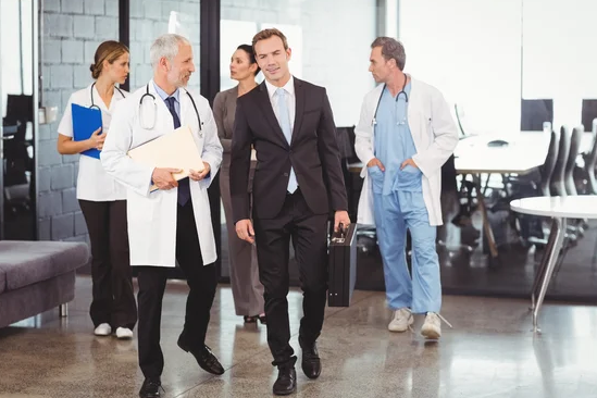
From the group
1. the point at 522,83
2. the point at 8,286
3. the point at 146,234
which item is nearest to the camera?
the point at 146,234

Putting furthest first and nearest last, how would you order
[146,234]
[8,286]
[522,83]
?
[522,83]
[8,286]
[146,234]

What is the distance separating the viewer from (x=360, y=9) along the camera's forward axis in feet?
23.8

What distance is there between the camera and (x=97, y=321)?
19.9 ft

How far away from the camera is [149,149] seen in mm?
4703

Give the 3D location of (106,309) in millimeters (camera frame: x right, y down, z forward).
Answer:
(-1040, 596, 6065)

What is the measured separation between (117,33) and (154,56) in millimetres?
3197

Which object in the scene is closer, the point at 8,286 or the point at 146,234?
the point at 146,234

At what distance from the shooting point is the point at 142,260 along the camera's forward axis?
4.67 m

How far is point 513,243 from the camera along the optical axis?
7152 mm

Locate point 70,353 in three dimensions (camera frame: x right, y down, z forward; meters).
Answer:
(-1.14, 0.78, 5.63)

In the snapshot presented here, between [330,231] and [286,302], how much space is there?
2.60 meters

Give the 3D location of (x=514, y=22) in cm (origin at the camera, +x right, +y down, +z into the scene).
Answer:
(135, -110, 700)

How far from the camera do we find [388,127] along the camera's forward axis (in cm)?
594

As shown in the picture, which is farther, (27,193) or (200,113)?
(27,193)

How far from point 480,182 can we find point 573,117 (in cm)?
70

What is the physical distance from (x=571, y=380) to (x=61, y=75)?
175 inches

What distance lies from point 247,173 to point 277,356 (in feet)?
2.62

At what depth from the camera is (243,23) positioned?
754 cm

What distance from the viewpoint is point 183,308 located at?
6.88m

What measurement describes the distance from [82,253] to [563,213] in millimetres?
2765

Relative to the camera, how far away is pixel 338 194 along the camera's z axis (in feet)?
16.0

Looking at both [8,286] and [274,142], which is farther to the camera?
[8,286]
